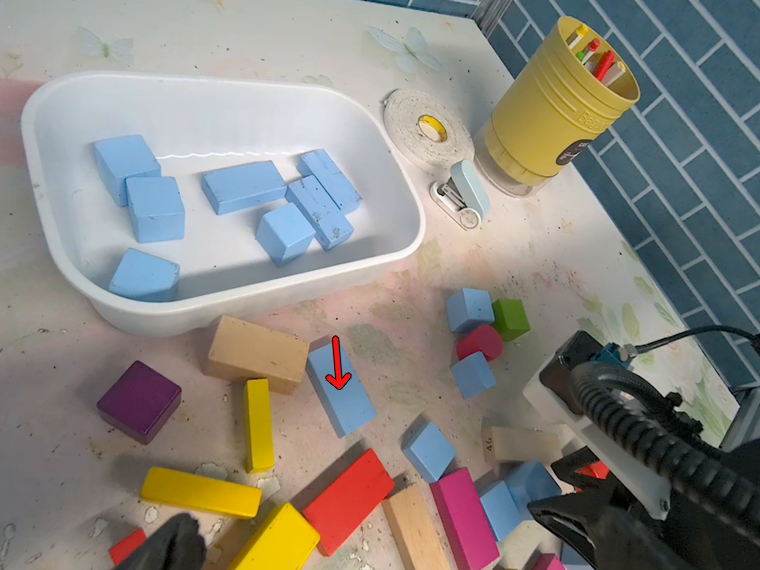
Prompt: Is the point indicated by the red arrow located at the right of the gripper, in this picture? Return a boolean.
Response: False

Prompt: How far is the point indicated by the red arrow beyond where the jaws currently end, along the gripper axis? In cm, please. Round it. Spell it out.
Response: Seventeen centimetres.

